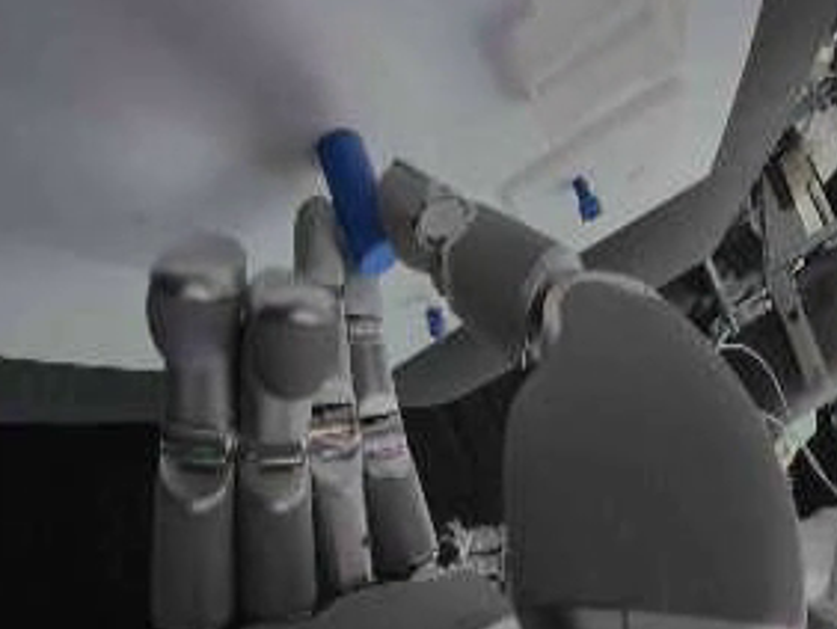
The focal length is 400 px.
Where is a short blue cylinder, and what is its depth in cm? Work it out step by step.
Position in the image: (348, 167)
Opposite edges: (335, 130), (379, 272)
Size in the image = √((379 - 335)² + (272 - 130)²) = 149 px
True size ≈ 4.4 cm
Depth = focal length × true size / size in the image = 400 × 4.4 / 149 = 11.8 cm
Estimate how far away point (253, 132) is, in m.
0.12
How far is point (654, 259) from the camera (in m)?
0.50
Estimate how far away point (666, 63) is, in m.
0.16
